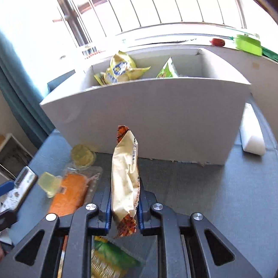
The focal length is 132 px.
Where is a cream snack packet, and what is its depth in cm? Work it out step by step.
Pixel: (125, 177)
Endpoints: (111, 181), (139, 181)
Size in pixels = 139 - 111 = 28 px
Real size ≈ 1.8 cm
Depth = focal length × real size / size in pixels = 132 × 1.8 / 28 = 8.5 cm
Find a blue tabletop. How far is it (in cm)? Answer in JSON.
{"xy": [221, 192], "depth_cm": 12.5}
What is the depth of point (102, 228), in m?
0.06
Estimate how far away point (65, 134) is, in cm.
23.2
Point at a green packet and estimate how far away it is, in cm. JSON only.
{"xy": [168, 69], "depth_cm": 17.6}
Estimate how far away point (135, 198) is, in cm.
7.3
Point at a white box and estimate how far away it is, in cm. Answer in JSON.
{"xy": [157, 119], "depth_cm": 13.6}
